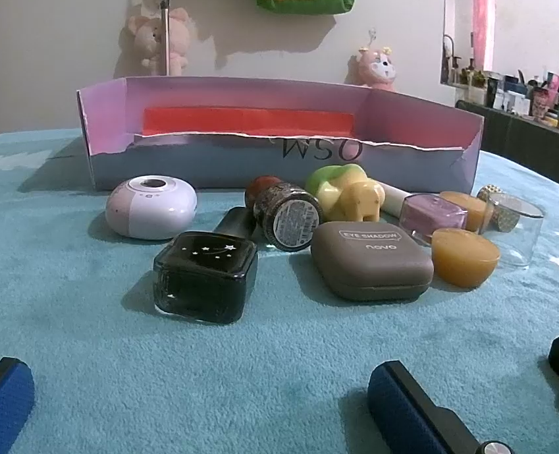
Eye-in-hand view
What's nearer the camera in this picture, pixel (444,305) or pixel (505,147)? Of pixel (505,147) and pixel (444,305), the one nearer the lens is pixel (444,305).
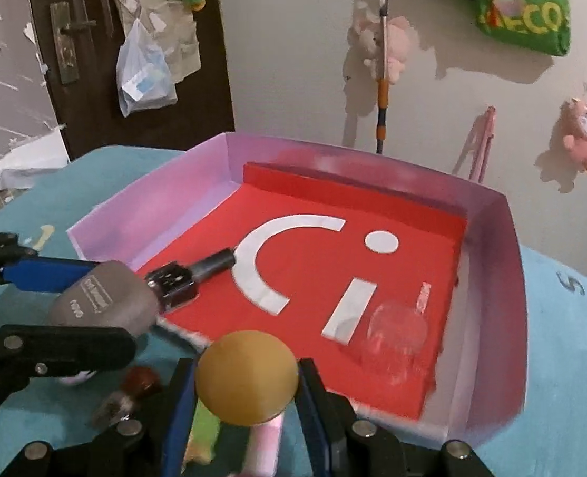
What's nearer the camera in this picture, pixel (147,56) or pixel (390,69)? Of pixel (390,69) and pixel (147,56), the one nearer the lens is pixel (147,56).
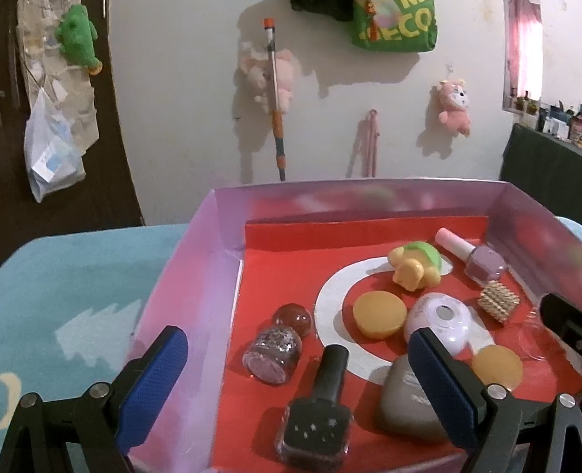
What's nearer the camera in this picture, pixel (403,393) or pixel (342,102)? Of pixel (342,102) and pixel (403,393), the one nearer the lens is pixel (403,393).
